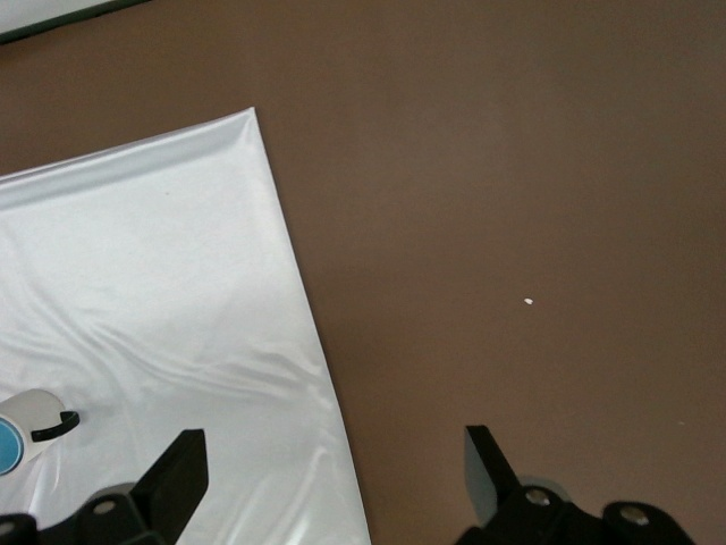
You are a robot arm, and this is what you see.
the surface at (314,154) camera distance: 598 millimetres
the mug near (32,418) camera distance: 576 millimetres
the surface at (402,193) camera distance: 603 millimetres
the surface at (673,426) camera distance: 642 millimetres
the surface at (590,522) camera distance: 102 millimetres
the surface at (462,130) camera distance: 592 millimetres
